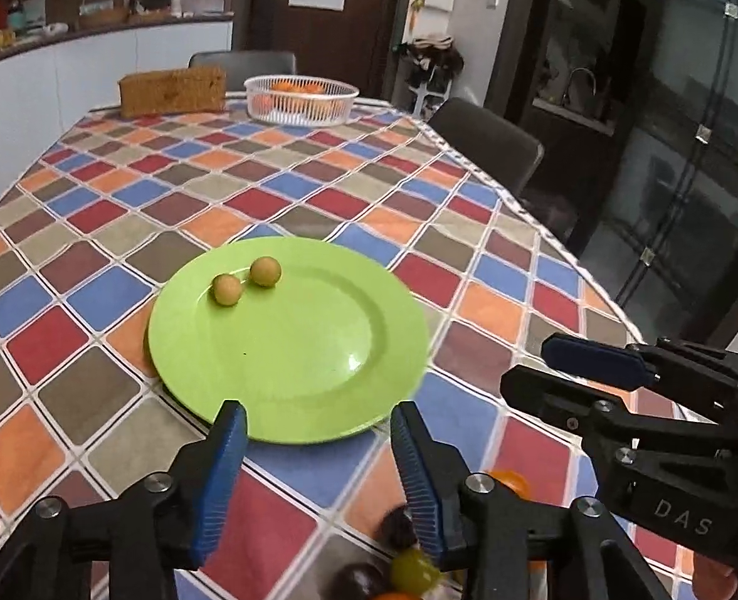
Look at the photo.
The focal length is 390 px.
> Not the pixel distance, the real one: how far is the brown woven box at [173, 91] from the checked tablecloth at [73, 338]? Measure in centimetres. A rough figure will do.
72 centimetres
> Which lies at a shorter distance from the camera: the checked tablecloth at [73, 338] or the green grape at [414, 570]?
the green grape
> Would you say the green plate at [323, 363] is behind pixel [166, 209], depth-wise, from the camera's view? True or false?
false
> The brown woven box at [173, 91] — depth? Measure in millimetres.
709 millimetres
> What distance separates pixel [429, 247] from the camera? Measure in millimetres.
463 millimetres
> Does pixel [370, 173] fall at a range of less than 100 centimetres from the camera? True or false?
true
